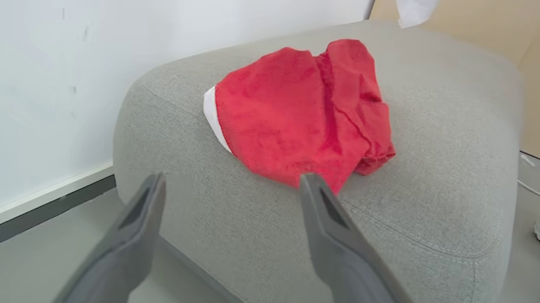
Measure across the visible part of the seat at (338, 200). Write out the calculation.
Physical size ≈ 55.5 cm
Endpoints: (116, 179), (514, 217)
Size in the image = sqrt((514 - 116)^2 + (217 - 179)^2) = 400 px
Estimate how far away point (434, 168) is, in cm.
39.1
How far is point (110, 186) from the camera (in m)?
0.75
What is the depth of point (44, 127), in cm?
57.4
